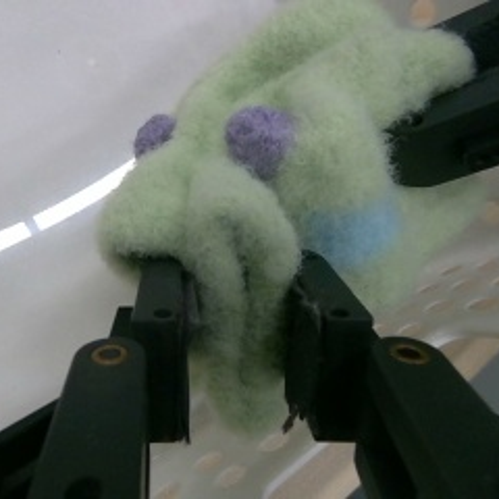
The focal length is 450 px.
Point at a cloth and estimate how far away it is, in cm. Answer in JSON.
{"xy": [275, 196], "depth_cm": 9.4}
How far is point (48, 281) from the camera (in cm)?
14.8
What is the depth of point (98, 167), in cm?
16.1
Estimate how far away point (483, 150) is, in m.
0.093
